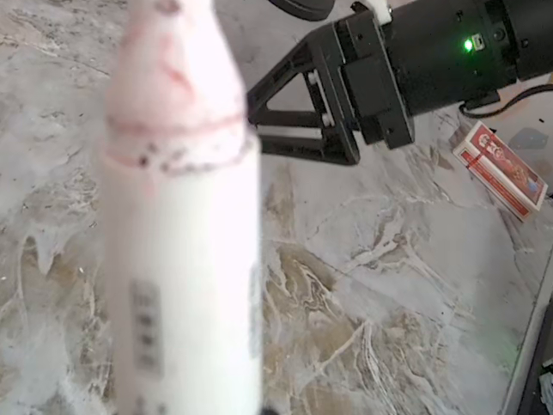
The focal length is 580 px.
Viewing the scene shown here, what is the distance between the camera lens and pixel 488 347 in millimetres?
464

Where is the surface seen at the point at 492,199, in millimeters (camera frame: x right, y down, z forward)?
(203, -12, 593)

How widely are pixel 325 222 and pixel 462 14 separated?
0.603ft

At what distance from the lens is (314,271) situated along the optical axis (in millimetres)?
402

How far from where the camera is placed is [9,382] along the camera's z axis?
258mm

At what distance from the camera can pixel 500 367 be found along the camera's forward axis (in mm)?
459

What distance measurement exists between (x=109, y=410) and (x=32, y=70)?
20.1 centimetres

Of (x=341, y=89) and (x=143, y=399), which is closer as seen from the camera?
(x=143, y=399)

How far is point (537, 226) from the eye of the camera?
0.61 metres

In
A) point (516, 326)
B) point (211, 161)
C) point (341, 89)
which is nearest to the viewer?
point (211, 161)

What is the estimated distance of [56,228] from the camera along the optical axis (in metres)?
0.31

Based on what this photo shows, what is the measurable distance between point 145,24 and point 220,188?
0.01 metres

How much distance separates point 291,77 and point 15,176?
16.0 centimetres

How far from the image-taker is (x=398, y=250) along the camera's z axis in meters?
0.47

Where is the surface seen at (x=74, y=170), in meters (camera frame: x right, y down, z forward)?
(-0.121, -0.021, 0.334)

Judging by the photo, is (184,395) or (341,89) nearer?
(184,395)

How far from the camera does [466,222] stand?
21.35 inches
